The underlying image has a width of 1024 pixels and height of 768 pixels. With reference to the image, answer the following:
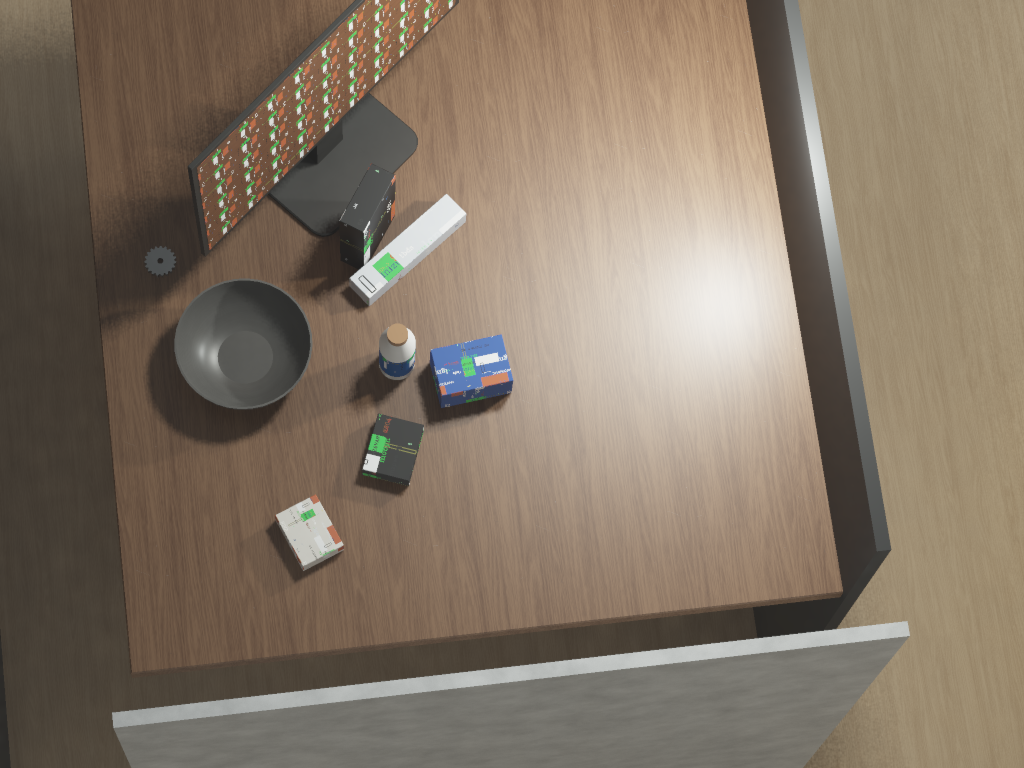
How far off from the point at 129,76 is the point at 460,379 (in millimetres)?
699

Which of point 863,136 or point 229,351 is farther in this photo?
point 863,136

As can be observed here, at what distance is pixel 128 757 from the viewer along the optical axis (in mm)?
3944

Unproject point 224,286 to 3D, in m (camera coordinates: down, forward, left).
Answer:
(-0.141, 4.184, 0.415)

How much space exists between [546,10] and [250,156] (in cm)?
64.5

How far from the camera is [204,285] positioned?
424.6cm

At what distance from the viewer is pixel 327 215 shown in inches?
168.38

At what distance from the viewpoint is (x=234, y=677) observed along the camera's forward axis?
16.103 ft

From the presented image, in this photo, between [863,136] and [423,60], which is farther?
[863,136]

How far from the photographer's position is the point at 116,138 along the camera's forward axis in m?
4.309

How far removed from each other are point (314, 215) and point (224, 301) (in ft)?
0.634

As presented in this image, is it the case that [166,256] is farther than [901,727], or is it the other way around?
[901,727]

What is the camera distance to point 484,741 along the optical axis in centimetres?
417.0

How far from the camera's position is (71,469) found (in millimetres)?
5005

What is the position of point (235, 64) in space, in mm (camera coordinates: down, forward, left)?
(-480, 4353, 415)

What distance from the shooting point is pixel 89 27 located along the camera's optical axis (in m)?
4.361

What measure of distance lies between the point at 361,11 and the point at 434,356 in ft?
1.740

